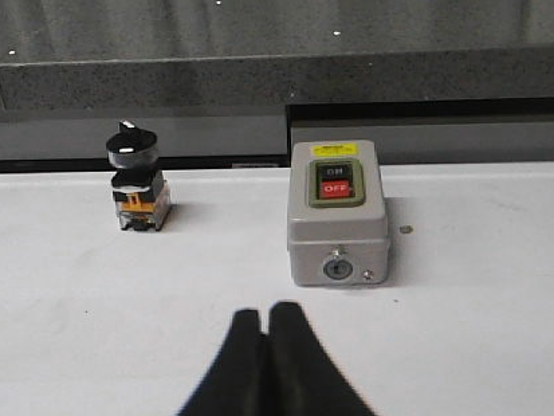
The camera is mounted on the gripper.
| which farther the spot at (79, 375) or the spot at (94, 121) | The spot at (94, 121) |
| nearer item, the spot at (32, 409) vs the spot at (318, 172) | The spot at (32, 409) |
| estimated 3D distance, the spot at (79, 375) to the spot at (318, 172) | 180 mm |
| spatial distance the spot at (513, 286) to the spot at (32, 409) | 268 mm |
